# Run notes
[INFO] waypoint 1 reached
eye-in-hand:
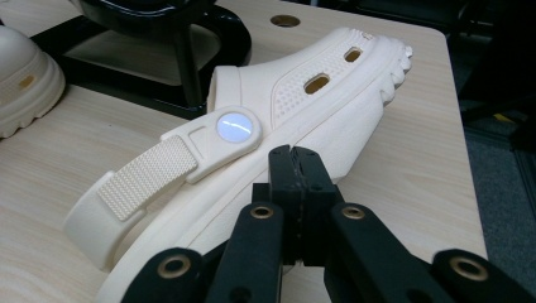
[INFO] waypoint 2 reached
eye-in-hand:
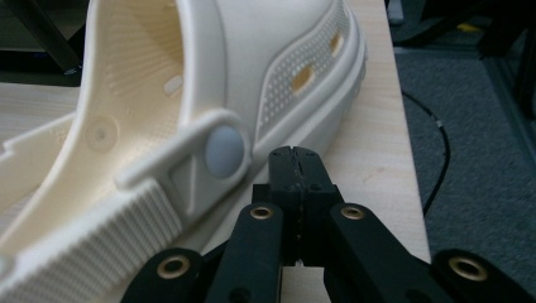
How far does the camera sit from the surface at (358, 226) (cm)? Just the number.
6.6

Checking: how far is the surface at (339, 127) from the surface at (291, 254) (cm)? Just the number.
12.2

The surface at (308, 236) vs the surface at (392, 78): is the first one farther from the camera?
No.

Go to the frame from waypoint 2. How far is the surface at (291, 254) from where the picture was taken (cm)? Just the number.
8.2

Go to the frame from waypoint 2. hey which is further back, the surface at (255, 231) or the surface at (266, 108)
surface at (266, 108)

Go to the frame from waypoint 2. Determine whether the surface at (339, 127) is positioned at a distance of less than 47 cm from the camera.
Yes.

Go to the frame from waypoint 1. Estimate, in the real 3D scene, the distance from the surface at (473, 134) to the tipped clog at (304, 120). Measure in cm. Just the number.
141.8

